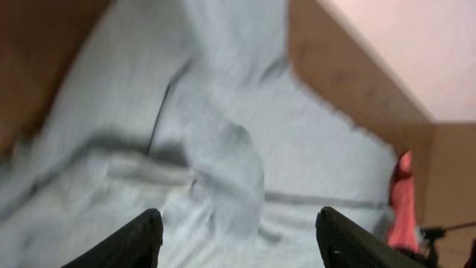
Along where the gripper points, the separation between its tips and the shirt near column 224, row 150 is 162 millimeters.
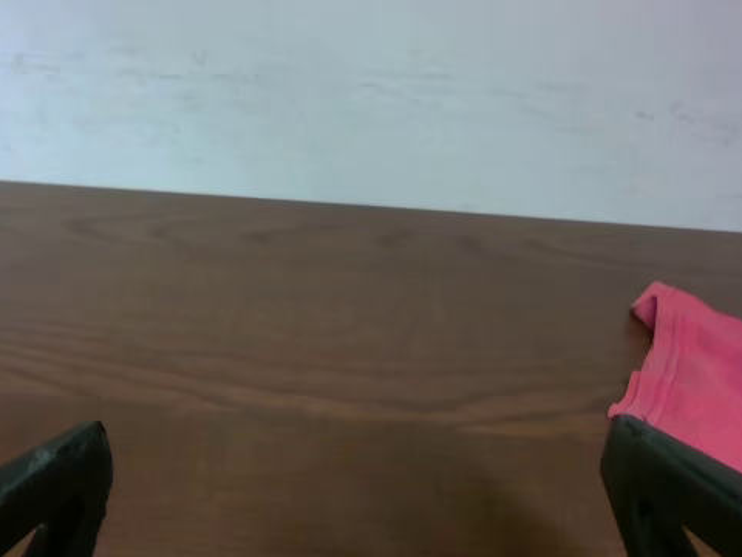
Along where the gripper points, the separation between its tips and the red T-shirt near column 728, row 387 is 216 millimeters.
